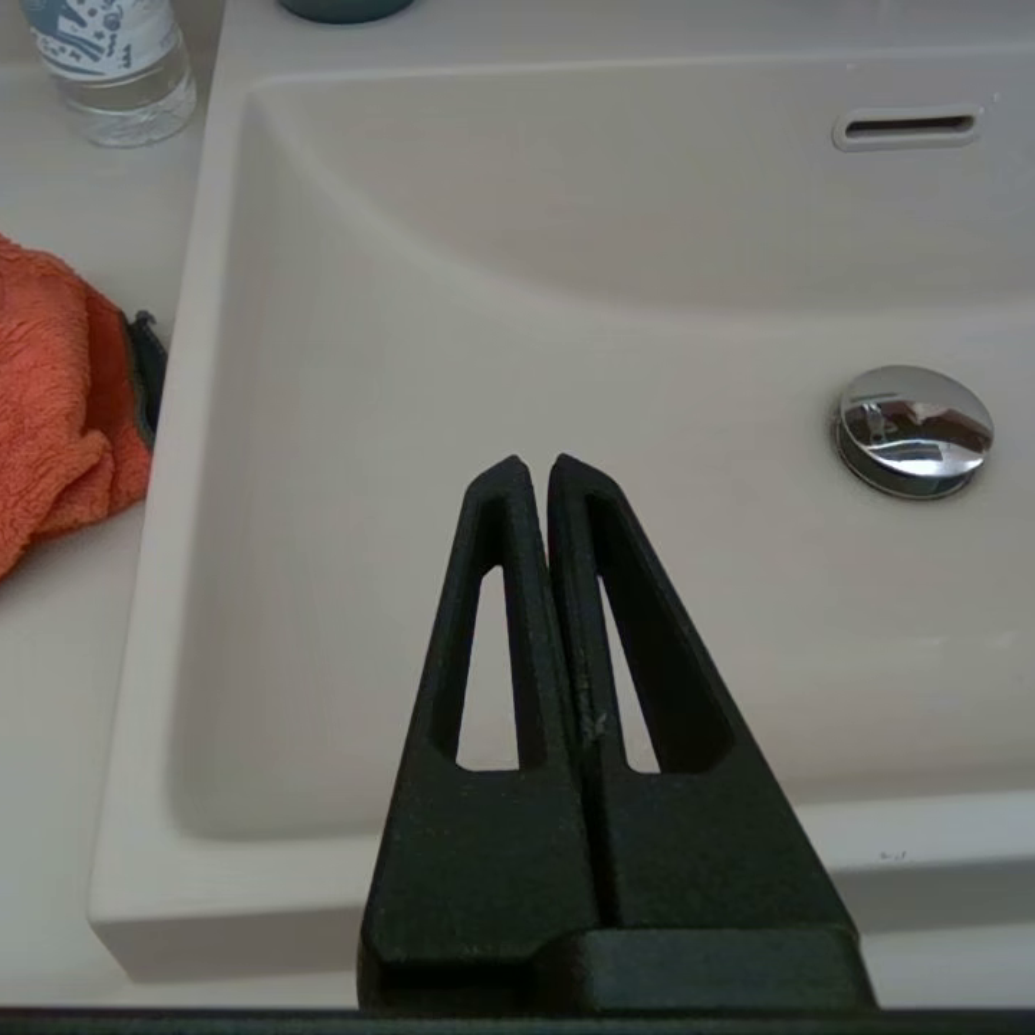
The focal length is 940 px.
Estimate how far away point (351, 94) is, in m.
0.403
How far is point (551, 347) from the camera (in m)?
0.457
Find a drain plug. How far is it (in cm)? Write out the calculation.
Position in the image: (913, 430)
Edge pixels: (836, 408), (987, 458)
Size in the image = √((987 - 836)² + (458 - 408)²) = 159 px
Physical size ≈ 6.6 cm
Distance = focal length × physical size / size in the image = 940 × 6.6 / 159 = 39.0 cm
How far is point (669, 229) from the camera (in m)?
0.451
